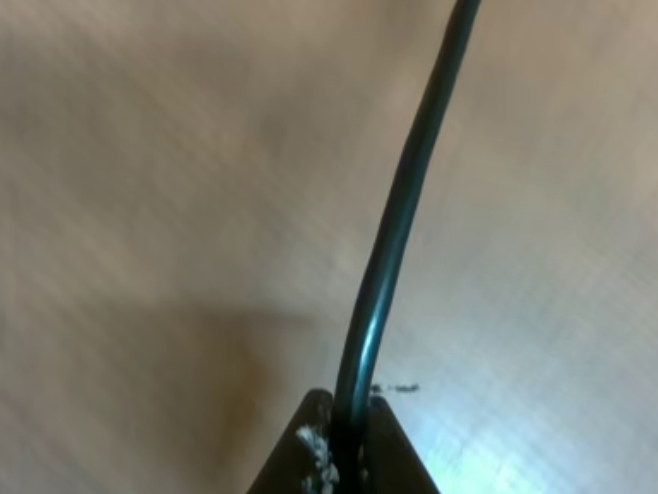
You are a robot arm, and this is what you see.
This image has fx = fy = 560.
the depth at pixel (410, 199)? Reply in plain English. Pixel (410, 199) appears at a camera distance of 10.8 cm.
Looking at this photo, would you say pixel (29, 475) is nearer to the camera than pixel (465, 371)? Yes
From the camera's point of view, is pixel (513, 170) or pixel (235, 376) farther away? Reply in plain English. Of pixel (235, 376) and pixel (513, 170), the one with the larger depth is pixel (513, 170).
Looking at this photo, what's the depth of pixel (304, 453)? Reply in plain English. The distance from the camera to pixel (304, 453) is 7.1 cm.
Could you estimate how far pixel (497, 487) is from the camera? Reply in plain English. The distance from the camera to pixel (497, 487) is 13.9 cm.
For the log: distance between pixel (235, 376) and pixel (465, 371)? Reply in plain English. The distance separating pixel (235, 376) and pixel (465, 371) is roughly 5.8 cm.
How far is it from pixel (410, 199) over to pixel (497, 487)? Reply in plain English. The estimated distance from pixel (497, 487) to pixel (410, 199) is 8.1 cm.
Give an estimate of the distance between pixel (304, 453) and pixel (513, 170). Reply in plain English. The distance of pixel (304, 453) from pixel (513, 170) is about 11.0 cm.
